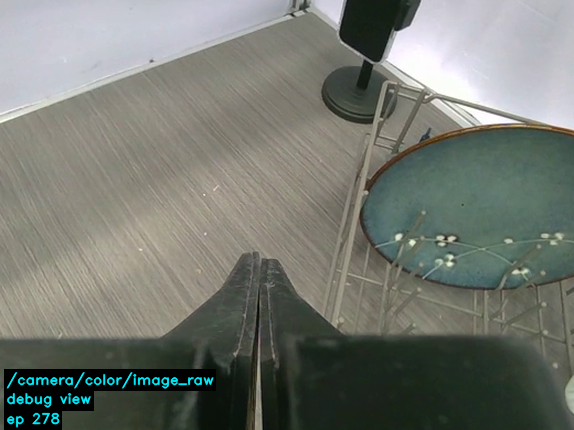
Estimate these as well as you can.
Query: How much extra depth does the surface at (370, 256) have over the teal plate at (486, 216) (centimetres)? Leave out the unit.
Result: 10.8
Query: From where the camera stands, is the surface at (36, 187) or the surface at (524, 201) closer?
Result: surface at (524, 201)
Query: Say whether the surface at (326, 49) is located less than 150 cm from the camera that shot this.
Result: Yes.
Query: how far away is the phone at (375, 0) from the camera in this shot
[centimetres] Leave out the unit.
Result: 48.4
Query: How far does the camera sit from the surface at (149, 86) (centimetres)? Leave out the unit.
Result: 61.5
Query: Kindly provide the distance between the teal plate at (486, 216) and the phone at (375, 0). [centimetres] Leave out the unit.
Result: 26.9
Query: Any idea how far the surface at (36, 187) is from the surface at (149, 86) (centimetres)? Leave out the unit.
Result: 21.9
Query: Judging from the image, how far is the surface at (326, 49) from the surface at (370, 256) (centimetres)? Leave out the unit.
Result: 39.0
